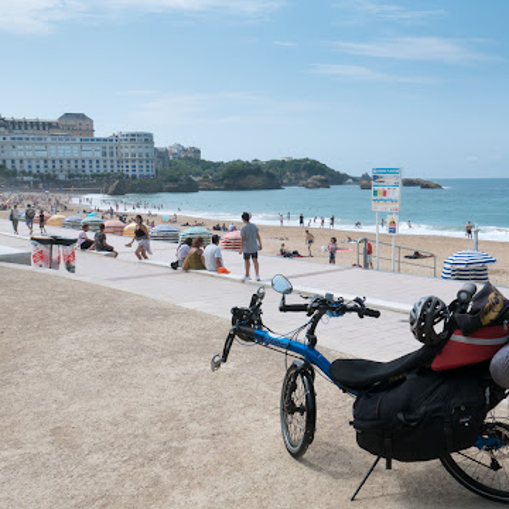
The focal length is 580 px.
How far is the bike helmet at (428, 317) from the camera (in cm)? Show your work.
Edges: (429, 295), (429, 344)
True size ≈ 26.4 cm
Size in the image = 344 - 295 = 49 px
Depth = focal length * true size / size in the image = 580 * 26.4 / 49 = 312.5 cm
